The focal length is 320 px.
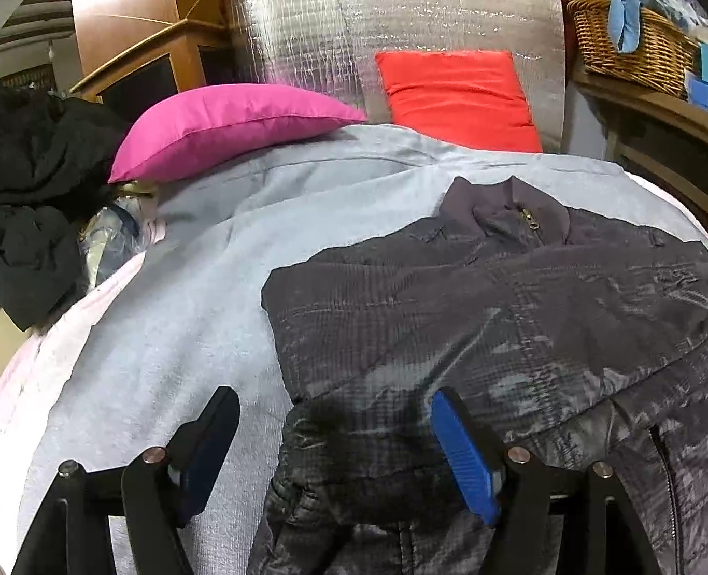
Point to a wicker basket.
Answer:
[661,54]

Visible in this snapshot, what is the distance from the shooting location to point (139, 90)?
601 millimetres

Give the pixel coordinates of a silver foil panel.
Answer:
(387, 25)

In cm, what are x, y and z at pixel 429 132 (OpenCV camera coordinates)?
(18.4, -36.9, 68.0)

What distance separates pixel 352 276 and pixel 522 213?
0.215 meters

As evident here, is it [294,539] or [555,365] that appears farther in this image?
[555,365]

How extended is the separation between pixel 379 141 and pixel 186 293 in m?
0.420

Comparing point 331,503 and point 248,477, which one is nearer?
point 331,503

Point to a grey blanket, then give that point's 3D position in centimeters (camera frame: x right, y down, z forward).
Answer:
[169,325], at (-18.1, 3.6, 27.5)

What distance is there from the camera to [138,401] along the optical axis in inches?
7.84

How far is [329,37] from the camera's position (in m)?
0.715

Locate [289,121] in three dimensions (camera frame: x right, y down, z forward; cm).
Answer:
(-9.5, -25.8, 43.7)

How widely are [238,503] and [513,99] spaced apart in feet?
3.187

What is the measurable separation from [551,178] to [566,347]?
468 mm

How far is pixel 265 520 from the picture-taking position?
12.0 cm

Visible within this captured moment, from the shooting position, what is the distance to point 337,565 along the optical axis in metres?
0.102

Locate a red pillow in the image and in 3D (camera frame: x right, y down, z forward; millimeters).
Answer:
[454,97], at (265, -491, 685)

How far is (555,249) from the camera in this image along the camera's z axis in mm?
216

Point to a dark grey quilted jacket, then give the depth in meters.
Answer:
(517, 325), 0.160 meters

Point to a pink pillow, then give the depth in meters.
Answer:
(231,123), 0.398 meters

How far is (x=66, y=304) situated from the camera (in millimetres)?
330

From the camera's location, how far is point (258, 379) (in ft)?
0.705

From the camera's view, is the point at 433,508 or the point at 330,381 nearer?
the point at 433,508
